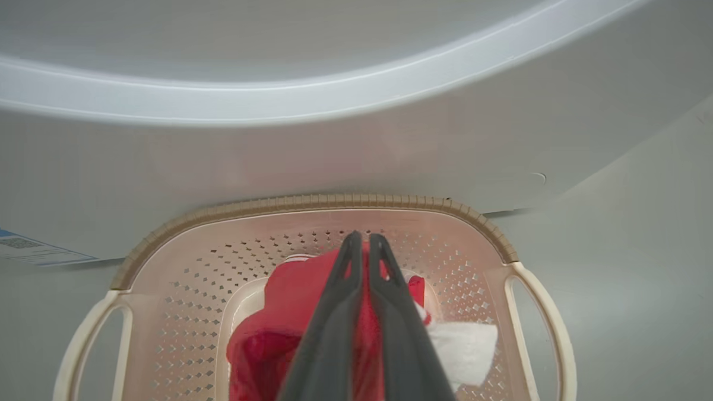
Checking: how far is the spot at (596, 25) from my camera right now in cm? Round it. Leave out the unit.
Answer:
10
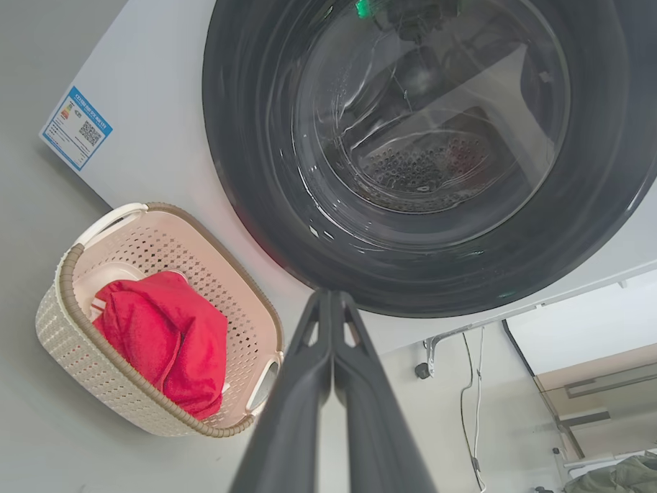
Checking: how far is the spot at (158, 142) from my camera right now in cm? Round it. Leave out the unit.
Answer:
41
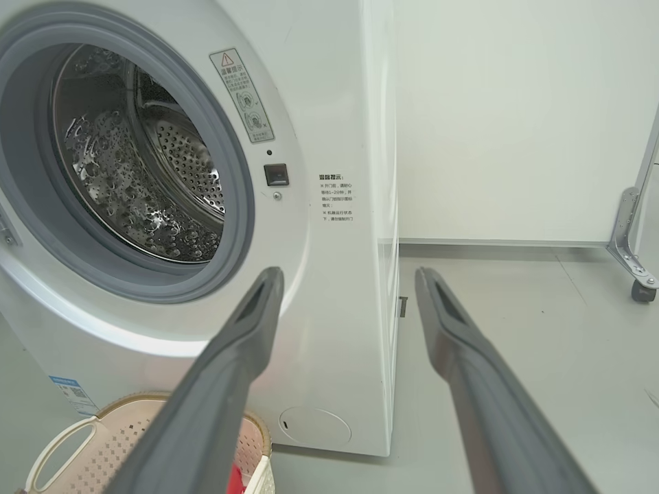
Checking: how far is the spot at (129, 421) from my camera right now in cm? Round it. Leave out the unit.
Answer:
48
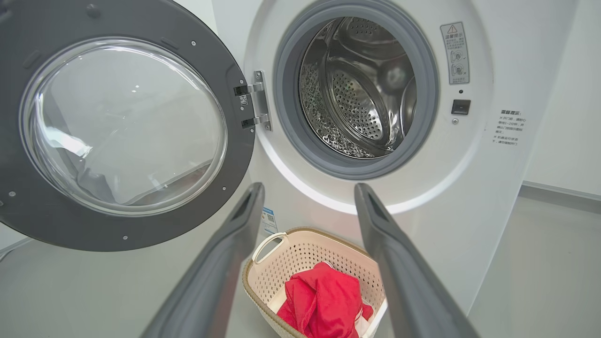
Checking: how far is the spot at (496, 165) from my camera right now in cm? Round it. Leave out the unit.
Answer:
30
